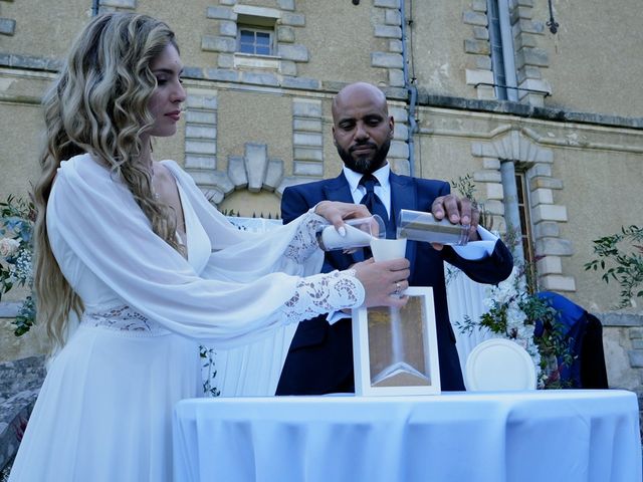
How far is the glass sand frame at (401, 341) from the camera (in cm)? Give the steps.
Edge pixels: (410, 287), (410, 395)
Physical size ≈ 24.5 cm
Apparent size = 395 - 287 = 108 px
Focal length ≈ 580 px
Depth = focal length × physical size / apparent size = 580 × 24.5 / 108 = 131.6 cm
